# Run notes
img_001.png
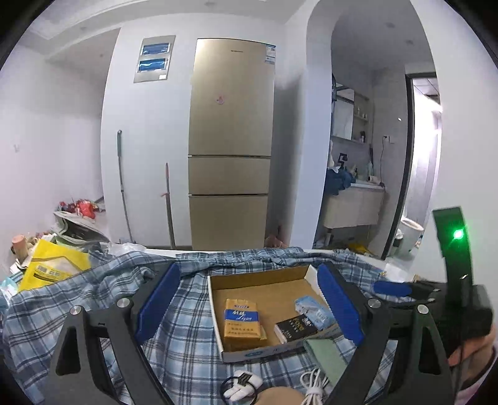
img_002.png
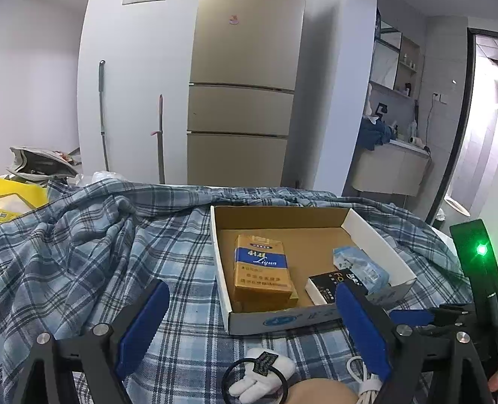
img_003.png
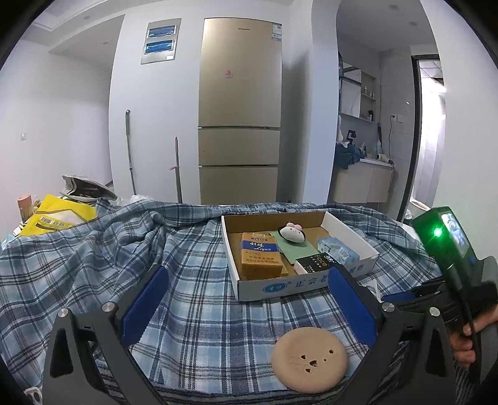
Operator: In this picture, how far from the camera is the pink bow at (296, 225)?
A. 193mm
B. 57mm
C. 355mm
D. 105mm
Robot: C. 355mm
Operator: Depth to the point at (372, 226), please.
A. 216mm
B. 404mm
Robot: B. 404mm
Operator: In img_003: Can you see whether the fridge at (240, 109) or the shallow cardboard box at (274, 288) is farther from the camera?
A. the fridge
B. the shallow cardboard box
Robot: A. the fridge
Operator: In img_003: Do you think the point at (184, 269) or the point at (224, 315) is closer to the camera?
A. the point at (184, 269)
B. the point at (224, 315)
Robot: B. the point at (224, 315)
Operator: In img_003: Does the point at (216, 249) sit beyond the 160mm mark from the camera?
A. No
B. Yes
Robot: B. Yes
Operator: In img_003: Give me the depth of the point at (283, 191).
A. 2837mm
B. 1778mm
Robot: B. 1778mm
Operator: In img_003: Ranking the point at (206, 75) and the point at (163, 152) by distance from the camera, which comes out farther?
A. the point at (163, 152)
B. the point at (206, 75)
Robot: A. the point at (163, 152)
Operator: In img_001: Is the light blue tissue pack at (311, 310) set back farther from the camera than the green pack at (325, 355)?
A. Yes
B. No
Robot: A. Yes
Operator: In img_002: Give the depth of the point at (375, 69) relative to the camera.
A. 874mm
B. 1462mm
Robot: B. 1462mm
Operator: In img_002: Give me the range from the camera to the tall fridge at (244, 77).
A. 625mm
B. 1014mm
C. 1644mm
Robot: B. 1014mm
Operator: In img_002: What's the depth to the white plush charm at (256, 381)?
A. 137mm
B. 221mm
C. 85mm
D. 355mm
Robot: A. 137mm
